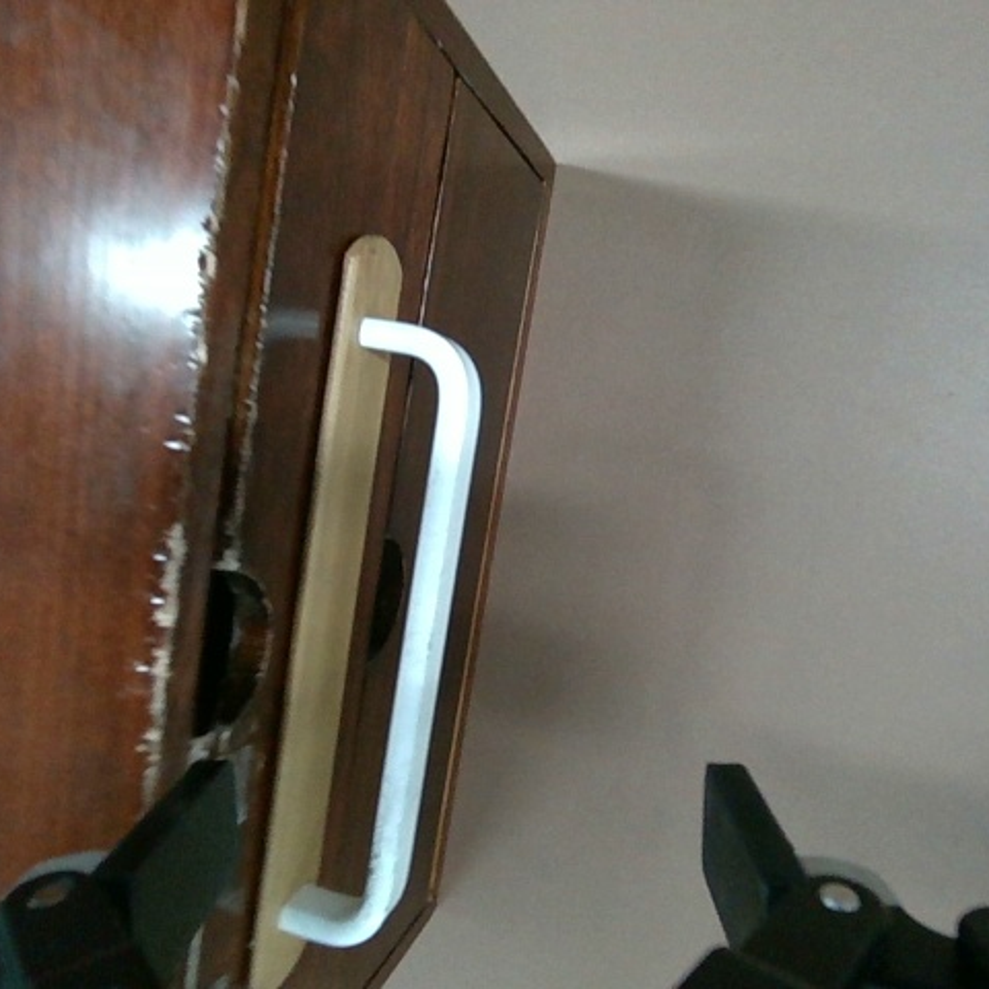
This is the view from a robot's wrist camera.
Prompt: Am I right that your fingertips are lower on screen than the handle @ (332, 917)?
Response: no

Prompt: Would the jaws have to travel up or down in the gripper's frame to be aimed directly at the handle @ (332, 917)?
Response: down

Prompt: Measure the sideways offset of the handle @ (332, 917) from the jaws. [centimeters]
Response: left 3.9 cm

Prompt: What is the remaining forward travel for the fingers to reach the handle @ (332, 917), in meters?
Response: 0.042 m

